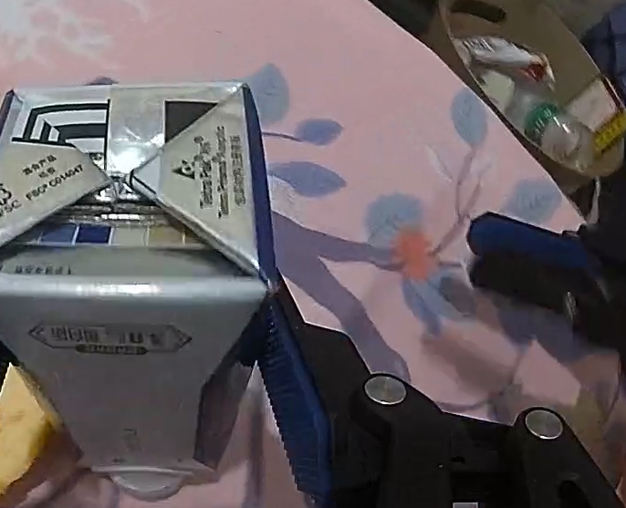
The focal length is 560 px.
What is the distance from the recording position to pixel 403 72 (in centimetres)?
33.4

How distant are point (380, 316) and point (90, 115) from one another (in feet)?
0.628

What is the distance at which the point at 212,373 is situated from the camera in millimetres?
93

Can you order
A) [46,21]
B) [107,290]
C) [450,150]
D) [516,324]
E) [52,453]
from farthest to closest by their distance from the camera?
[450,150]
[516,324]
[46,21]
[52,453]
[107,290]

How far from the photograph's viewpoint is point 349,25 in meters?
0.337

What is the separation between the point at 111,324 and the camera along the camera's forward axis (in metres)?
0.073

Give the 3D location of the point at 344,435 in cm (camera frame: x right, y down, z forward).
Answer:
(0.6, 2.5, 7.6)

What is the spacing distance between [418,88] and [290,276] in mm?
159

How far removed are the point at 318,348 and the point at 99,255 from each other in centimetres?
3.9

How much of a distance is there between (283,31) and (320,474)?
290 millimetres

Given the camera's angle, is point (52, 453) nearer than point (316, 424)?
No

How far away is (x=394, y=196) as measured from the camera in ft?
0.945

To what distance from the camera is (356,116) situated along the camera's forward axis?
0.993 ft

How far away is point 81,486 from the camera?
6.79 inches

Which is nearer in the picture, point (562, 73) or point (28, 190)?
point (28, 190)

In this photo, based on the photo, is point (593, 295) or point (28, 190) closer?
point (28, 190)

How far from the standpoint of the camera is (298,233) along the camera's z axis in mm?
254

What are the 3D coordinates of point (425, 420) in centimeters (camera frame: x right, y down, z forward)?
(1.7, 2.3, 7.6)

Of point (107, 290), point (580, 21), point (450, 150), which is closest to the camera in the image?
point (107, 290)

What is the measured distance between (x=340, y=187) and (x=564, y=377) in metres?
0.170

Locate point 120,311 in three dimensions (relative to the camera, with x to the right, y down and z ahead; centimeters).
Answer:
(-2.5, 0.8, 7.1)

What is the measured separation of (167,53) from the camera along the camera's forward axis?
0.891 feet
